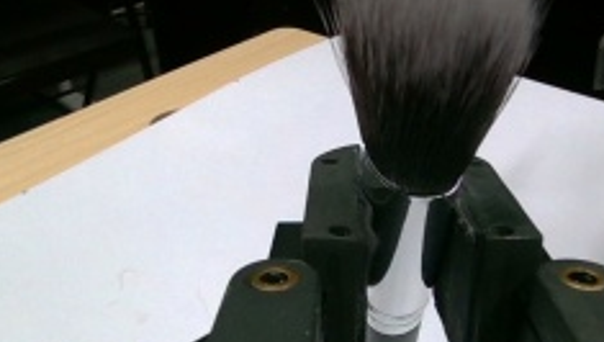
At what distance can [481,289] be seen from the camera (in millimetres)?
78

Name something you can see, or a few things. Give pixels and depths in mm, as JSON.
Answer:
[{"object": "makeup brush", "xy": [433, 29], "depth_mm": 71}]

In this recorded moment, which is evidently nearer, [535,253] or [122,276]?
[535,253]

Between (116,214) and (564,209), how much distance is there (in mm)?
297

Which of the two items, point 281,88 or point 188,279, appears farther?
point 281,88

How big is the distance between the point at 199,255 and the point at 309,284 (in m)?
0.27

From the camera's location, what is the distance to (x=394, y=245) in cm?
9.5

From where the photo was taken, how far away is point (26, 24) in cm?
123.6

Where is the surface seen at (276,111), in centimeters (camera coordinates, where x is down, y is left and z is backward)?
(-4.9, 2.0, -47.4)

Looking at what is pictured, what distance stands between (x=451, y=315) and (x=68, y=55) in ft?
3.94

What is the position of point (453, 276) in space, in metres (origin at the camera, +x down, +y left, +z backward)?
(0.017, -0.025, -0.089)

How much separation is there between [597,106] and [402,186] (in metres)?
0.49

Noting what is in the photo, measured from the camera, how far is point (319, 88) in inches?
20.16

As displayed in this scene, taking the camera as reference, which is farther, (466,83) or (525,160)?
(525,160)

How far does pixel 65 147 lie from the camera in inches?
18.28

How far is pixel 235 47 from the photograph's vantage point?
64.2 cm

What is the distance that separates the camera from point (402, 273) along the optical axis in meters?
0.10

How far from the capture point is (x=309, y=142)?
1.432 ft
